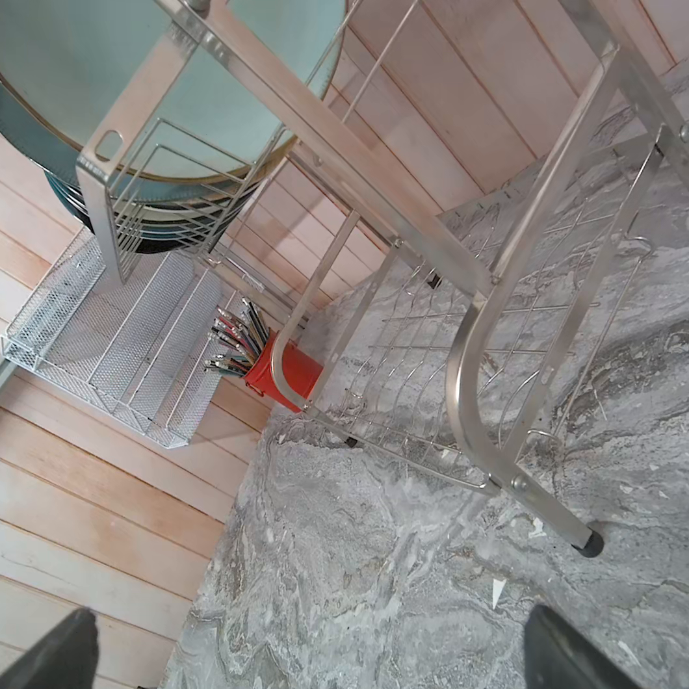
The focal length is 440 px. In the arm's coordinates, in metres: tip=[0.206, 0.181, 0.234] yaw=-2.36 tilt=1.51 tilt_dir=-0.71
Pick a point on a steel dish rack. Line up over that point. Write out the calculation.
Steel dish rack: at (479, 312)
Going straight down, the gripper lands: below the image
Gap right in the image ≈ 0.057 m
Gap up in the image ≈ 0.154 m
Image right, in the arm's axes = (cos(yaw), sin(yaw)) = (cos(-2.36), sin(-2.36)) = (-0.710, -0.704)
Image up, in the arm's axes = (-sin(yaw), cos(yaw)) = (0.704, -0.710)
Move = gap right × image right + gap up × image up = 0.057 × (-0.710, -0.704) + 0.154 × (0.704, -0.710) = (0.068, -0.149) m
New position = tip + move = (0.206, 0.181) + (0.068, -0.149) = (0.274, 0.032) m
Length of the move = √(0.068² + (-0.149)²) = 0.164 m
Lined up to begin with (within 0.02 m)? 0.164 ≥ 0.02, so no
